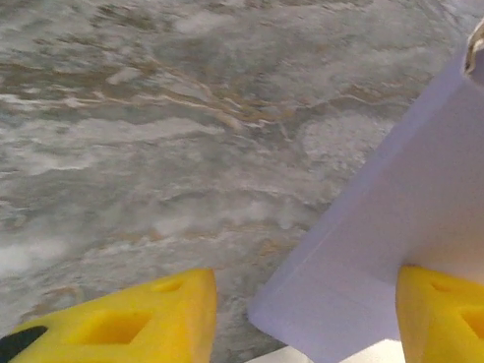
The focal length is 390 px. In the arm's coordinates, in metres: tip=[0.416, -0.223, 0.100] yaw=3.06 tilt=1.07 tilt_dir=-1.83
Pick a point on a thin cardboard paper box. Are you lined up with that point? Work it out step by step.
Thin cardboard paper box: at (479, 191)
Spot straight below the gripper: (243, 336)
Offset right in the picture ~ 0.021 m
Offset up in the picture ~ 0.011 m
Picture right, in the arm's axes = (cos(yaw), sin(yaw)) = (cos(3.06), sin(3.06)) = (-0.997, 0.082)
Picture up, in the arm's axes = (-sin(yaw), cos(yaw)) = (-0.082, -0.997)
Move = offset right * picture right + offset up * picture up = 0.021 * (-0.997, 0.082) + 0.011 * (-0.082, -0.997) = (-0.022, -0.009) m
New position = tip + move = (0.416, -0.223) + (-0.022, -0.009) = (0.394, -0.232) m
Length of the move = sqrt((-0.022)**2 + (-0.009)**2) = 0.024 m
Lined up (within 0.02 m)? 0.024 >= 0.02, so no
